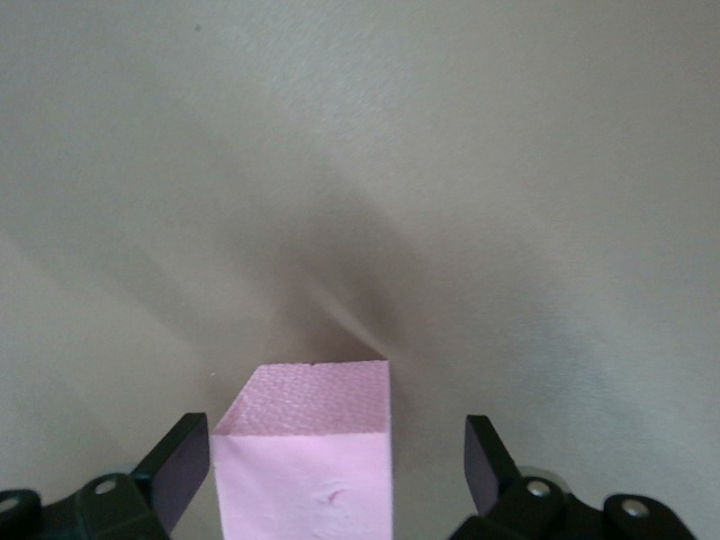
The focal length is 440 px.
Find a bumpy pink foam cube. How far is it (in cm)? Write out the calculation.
Pixel: (300, 443)
Edge pixels: (213, 453), (389, 450)
Size in the image = sqrt((389 - 213)**2 + (453 - 450)**2) = 176 px
Actual size ~ 6.0 cm
Depth = focal length * actual size / size in the image = 440 * 6.0 / 176 = 15.0 cm
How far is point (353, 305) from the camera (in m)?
0.196
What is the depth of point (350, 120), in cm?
18.1
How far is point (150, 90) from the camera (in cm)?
18.3
